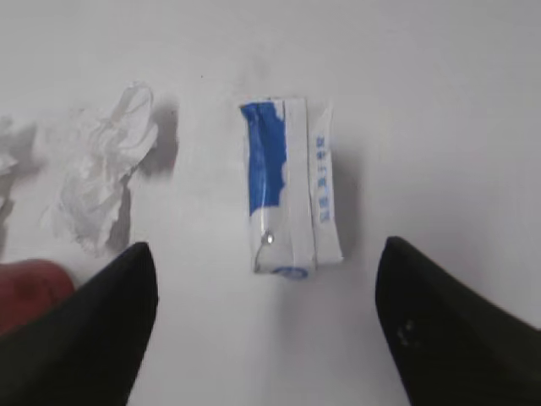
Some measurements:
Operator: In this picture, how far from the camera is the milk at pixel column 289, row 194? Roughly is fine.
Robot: Approximately 6 inches.
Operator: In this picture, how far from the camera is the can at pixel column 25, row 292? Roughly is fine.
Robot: Approximately 8 inches.
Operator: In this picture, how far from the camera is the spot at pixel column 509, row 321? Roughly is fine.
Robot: Approximately 3 inches.
